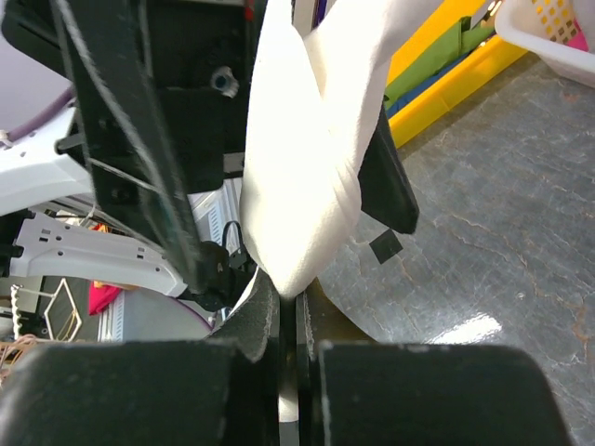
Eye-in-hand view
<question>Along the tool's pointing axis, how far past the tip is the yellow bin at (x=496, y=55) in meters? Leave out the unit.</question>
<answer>0.355</answer>
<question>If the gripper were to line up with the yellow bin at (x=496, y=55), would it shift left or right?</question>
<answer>right</answer>
